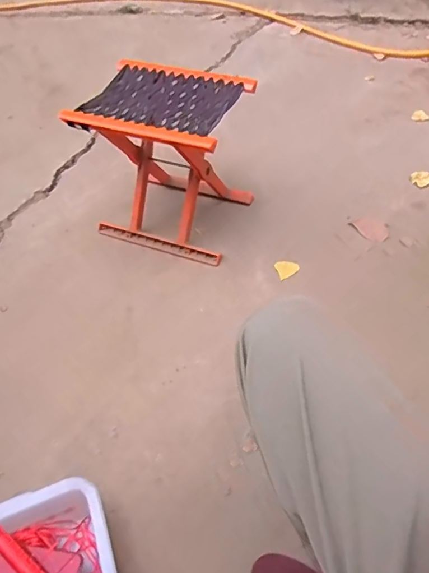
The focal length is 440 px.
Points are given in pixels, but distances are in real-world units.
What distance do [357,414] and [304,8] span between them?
209.5 centimetres

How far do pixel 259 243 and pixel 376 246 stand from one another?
0.28 meters

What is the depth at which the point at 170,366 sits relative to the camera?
86.7 centimetres

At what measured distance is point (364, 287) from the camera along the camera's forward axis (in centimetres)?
95.9

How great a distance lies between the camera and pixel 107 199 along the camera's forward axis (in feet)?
3.95

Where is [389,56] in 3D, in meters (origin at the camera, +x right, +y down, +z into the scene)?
(0.661, -0.868, 1.668)

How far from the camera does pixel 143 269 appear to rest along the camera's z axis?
40.75 inches

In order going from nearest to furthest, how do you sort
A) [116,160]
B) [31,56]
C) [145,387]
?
[145,387] < [116,160] < [31,56]

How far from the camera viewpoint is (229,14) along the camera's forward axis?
197.5cm

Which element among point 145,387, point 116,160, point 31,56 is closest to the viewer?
point 145,387

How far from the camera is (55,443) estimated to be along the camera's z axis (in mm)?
779

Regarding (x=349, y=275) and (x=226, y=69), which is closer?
(x=349, y=275)

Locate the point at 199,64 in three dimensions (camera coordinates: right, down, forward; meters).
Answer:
(-0.060, -0.863, 1.722)

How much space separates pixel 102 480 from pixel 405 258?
795 mm

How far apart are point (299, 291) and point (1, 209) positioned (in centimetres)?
82.0

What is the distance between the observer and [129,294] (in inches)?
39.42

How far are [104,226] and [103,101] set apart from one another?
1.003 feet

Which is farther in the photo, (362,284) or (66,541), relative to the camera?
(362,284)

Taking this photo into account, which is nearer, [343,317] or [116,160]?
[343,317]

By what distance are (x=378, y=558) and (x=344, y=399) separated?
0.398ft

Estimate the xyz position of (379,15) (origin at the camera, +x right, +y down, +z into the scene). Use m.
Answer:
(0.726, -1.188, 1.939)

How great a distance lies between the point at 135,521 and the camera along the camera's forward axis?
686mm

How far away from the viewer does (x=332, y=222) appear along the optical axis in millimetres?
1115
